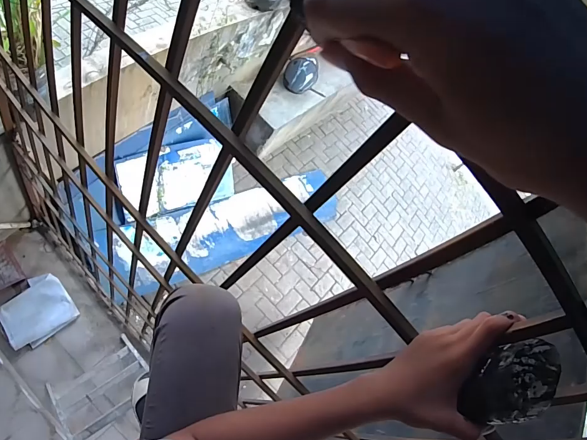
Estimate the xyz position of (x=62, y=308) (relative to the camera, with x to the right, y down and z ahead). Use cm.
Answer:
(-108.5, 41.9, 155.1)

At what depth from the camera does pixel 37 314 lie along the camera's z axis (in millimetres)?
1508

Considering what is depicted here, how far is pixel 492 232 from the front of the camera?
270mm

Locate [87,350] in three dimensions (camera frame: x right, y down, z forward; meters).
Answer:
(-0.996, 0.641, 1.612)

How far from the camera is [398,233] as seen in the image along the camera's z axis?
319.1cm

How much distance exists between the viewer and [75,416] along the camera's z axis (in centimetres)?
145.6

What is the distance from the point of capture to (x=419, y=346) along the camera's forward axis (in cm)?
36.9

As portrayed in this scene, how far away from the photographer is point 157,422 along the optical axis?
464 mm

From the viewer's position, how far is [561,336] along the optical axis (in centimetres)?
30.3

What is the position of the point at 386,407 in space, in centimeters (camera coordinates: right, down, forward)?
(10.0, 18.8, 35.0)

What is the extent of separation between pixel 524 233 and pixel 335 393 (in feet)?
0.813

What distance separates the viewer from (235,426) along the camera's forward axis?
38.5cm

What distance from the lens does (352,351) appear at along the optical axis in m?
1.706
